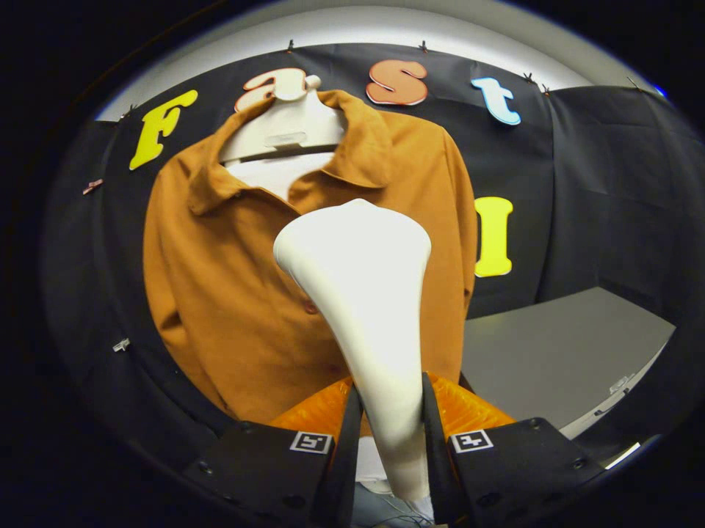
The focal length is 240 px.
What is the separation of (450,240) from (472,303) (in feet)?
2.254

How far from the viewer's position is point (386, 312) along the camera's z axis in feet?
0.394

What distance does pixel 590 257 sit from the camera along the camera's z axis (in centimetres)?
61.9

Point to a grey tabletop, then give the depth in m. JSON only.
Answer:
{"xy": [564, 352], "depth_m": 0.242}

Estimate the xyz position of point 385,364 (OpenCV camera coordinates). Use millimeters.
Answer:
(15, 58, 110)

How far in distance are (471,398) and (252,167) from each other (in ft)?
0.955

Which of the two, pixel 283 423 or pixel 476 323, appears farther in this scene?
pixel 476 323

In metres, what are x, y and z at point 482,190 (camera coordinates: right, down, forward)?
(0.432, -0.298, 0.698)

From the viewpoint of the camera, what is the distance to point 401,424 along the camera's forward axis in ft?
0.316

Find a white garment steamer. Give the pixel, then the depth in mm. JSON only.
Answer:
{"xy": [366, 293], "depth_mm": 122}

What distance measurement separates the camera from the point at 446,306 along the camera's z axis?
0.862 ft

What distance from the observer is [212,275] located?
0.230 metres

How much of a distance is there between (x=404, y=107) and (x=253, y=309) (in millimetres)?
759

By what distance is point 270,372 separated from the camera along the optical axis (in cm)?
25.9

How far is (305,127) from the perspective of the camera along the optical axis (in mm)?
230

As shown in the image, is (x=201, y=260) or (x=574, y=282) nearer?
(x=201, y=260)

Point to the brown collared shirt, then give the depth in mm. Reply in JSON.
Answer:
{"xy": [226, 293], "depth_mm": 235}

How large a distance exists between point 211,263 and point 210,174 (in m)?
0.106

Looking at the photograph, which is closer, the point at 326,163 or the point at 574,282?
the point at 326,163

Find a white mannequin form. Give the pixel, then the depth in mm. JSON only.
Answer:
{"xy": [288, 125], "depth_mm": 228}

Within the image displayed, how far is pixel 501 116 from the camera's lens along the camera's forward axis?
1.953 feet
